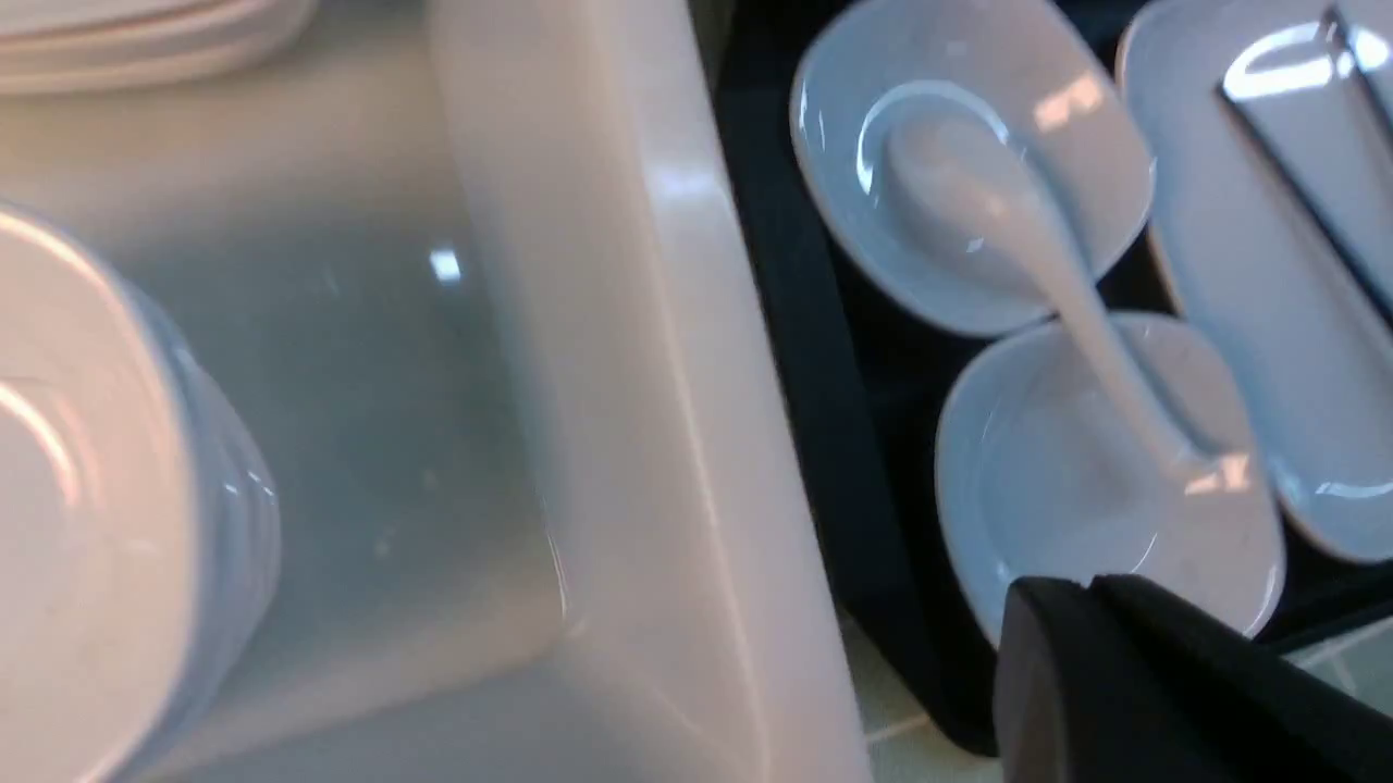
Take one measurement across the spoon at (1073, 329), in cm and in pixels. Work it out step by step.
Real span ≈ 16.7 cm
Edges: (915, 114), (1193, 493)
Span in pixels = sqrt((1193 - 915)^2 + (493 - 114)^2) = 470 px
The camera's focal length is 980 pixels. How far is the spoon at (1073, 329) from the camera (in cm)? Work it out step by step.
Distance = focal length * real span / span in pixels = 980 * 16.7 / 470 = 34.8 cm
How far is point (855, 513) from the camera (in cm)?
30.7
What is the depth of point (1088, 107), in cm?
35.5
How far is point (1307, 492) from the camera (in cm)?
36.5
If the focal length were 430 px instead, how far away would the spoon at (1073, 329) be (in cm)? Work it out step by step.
Distance = focal length * real span / span in pixels = 430 * 16.7 / 470 = 15.3 cm
